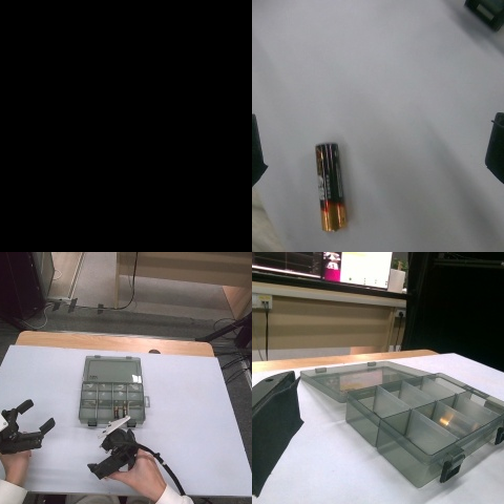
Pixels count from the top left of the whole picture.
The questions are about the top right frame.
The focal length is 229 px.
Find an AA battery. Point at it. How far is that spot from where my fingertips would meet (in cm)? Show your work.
Where the fingertips would meet: pixel (374, 143), depth ≈ 11.2 cm
AA battery: pixel (331, 186), depth ≈ 13.1 cm
Forward = object depth − fingertip depth = 13.1 − 11.2 = 1.9 cm
Right of the fingertips ≈ -2.3 cm
Down from the fingertips ≈ 2.6 cm
Total distance = √(forward² + right² + down²) = √(1.9² + (-2.3)² + 2.6²) = 4.0 cm
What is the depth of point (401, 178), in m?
0.14
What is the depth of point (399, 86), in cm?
14.7
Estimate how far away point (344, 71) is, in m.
0.16
